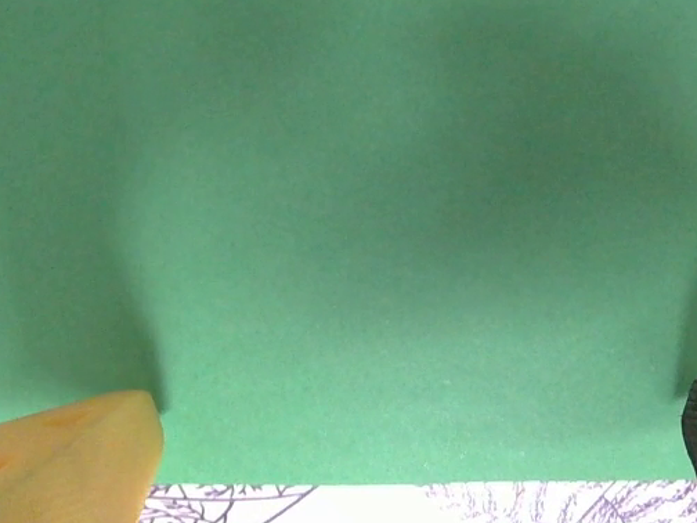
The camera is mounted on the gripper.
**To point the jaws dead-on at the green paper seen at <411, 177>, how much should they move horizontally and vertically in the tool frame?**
Translate 0.3 centimeters left and 3.8 centimeters up.

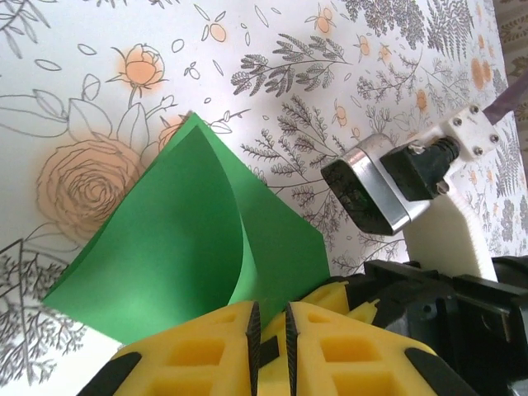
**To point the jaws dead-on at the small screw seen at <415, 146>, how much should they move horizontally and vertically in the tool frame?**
Translate 5.7 centimeters right and 3.5 centimeters up.

